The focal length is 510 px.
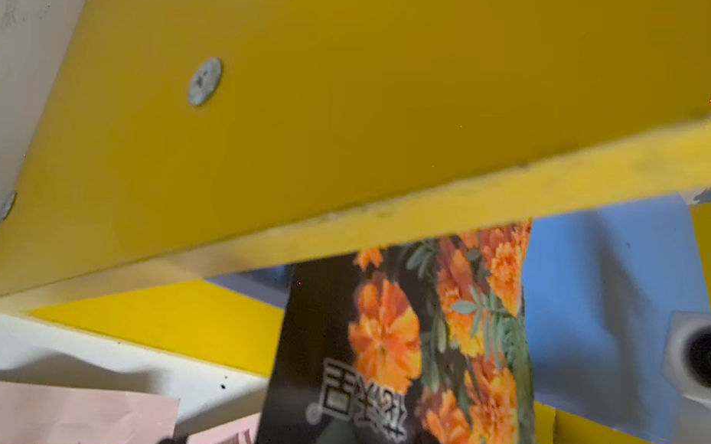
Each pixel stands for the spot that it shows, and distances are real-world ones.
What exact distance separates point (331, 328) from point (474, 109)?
6.2 centimetres

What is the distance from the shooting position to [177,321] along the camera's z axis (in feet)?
0.76

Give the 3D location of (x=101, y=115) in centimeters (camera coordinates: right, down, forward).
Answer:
(-7.7, -3.0, 14.7)

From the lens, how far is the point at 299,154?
0.08m

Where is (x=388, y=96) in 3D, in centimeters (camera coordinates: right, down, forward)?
(0.4, -1.6, 6.7)

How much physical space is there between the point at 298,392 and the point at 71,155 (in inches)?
4.28

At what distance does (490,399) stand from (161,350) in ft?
0.47

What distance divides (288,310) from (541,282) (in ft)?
0.53

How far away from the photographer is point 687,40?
0.05 meters

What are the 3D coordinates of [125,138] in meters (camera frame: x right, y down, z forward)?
(-0.059, -0.020, 0.126)

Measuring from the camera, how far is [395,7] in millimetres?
72

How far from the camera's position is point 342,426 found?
10.4 centimetres

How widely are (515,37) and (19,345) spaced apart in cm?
20.5

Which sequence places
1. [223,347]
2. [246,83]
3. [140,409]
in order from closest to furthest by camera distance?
[246,83], [140,409], [223,347]

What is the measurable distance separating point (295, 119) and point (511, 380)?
0.11m

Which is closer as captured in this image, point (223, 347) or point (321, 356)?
point (321, 356)

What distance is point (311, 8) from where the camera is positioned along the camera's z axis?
87 mm

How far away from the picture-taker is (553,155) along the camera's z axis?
0.05 meters

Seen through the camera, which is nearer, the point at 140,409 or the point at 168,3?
the point at 168,3

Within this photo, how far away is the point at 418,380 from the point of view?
124 mm

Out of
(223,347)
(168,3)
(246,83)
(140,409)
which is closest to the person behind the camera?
(246,83)

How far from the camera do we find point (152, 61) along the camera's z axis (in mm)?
133

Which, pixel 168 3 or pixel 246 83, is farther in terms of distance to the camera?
pixel 168 3
